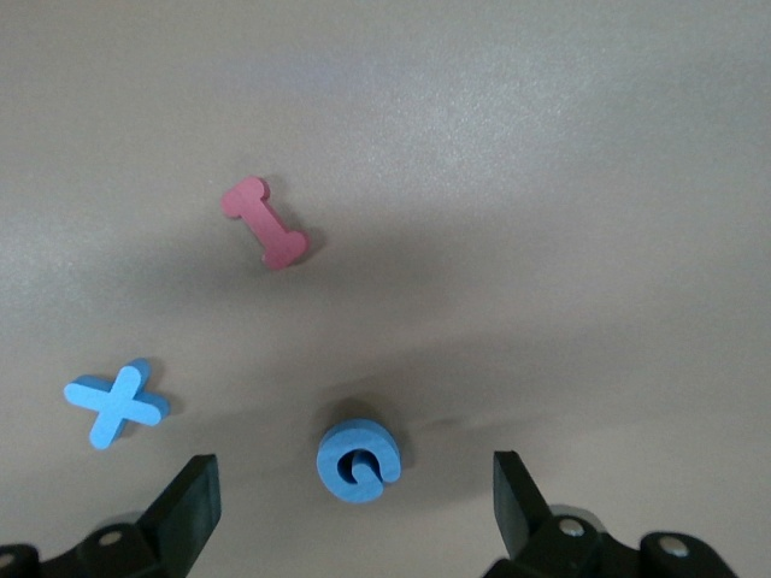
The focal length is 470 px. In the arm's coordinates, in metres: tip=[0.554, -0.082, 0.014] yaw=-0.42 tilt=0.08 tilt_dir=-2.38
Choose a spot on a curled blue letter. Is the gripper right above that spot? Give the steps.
Curled blue letter: at (355, 460)
Spot straight below the gripper: (358, 453)
Gap right in the image ≈ -0.002 m
Gap up in the image ≈ -0.004 m
Image right, in the arm's axes = (cos(yaw), sin(yaw)) = (cos(-0.42), sin(-0.42)) = (0.913, -0.408)
Image up, in the arm's axes = (-sin(yaw), cos(yaw)) = (0.408, 0.913)
Move = gap right * image right + gap up * image up = -0.002 * (0.913, -0.408) + (-0.004) * (0.408, 0.913) = (-0.003, -0.003) m
Target = tip + move = (0.554, -0.082) + (-0.003, -0.003) = (0.551, -0.085) m
Distance to move = sqrt((-0.003)^2 + (-0.003)^2) = 0.004 m
Lined up (within 0.02 m)? 0.004 < 0.02, so yes
